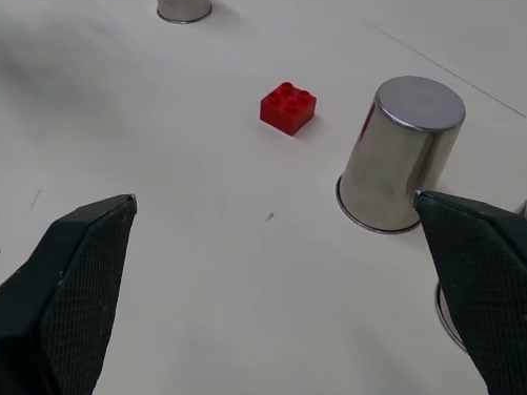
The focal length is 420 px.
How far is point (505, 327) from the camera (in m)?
0.069
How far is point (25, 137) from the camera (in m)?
0.308
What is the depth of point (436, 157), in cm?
21.6
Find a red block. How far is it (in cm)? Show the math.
Location: (287, 108)
Edges: (267, 96), (309, 119)
Size in pixels = √((309 - 267)² + (119 - 96)²) = 48 px
Real size ≈ 3.6 cm
Depth = focal length · real size / size in pixels = 420 · 3.6 / 48 = 31.5 cm
